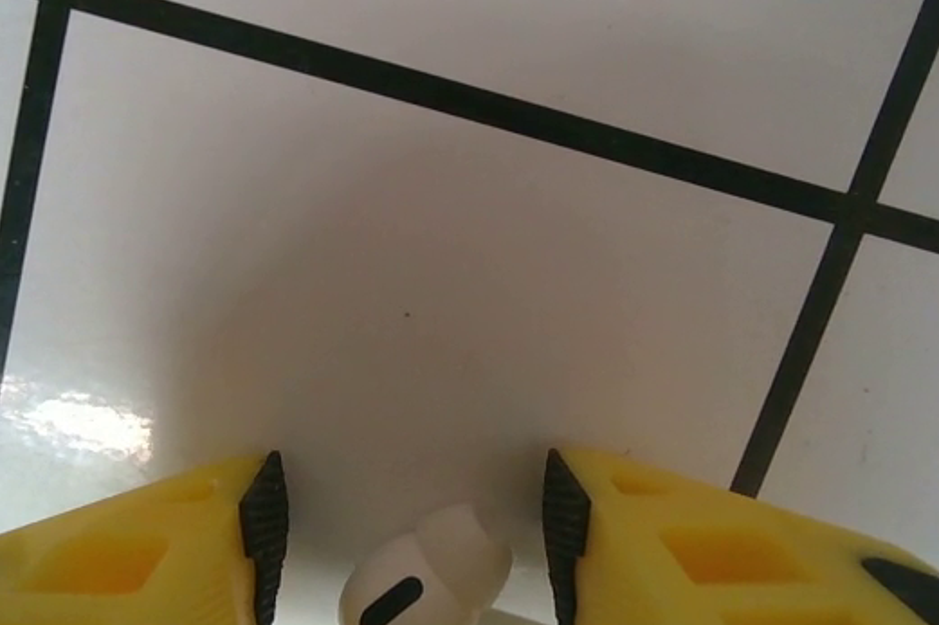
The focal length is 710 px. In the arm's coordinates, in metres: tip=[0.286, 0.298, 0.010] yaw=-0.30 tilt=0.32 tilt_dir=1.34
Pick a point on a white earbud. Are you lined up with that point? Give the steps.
White earbud: at (424, 589)
Spot straight below the gripper: (411, 486)
Offset right in the image ≈ 0.002 m
Offset up in the image ≈ -0.010 m
Image right, in the arm's axes = (cos(yaw), sin(yaw)) = (cos(-0.30), sin(-0.30)) = (0.955, -0.296)
Image up, in the arm's axes = (-sin(yaw), cos(yaw)) = (0.296, 0.955)
Move = offset right × image right + offset up × image up = 0.002 × (0.955, -0.296) + (-0.010) × (0.296, 0.955) = (-0.001, -0.010) m
Goal = tip + move = (0.286, 0.298) + (-0.001, -0.010) = (0.285, 0.288) m
Length of the move = √((-0.001)² + (-0.010)²) = 0.010 m
Lined up (within 0.02 m)? 0.010 < 0.02, so yes
